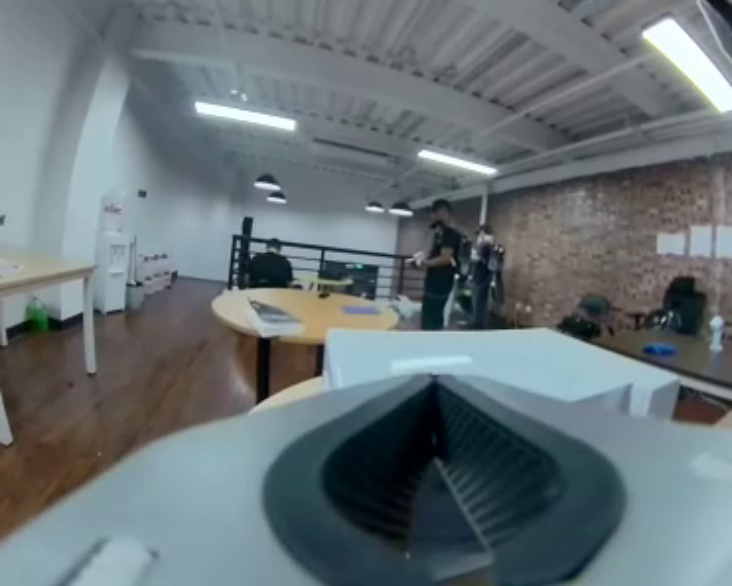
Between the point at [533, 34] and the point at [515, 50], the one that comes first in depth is the point at [533, 34].
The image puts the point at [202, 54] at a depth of 207 centimetres.
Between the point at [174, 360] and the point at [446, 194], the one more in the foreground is the point at [174, 360].
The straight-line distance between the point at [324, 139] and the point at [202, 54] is 243 centimetres.
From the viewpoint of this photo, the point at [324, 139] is 431 centimetres away.
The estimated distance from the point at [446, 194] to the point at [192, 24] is 452 centimetres.
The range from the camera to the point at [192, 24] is 195 centimetres.
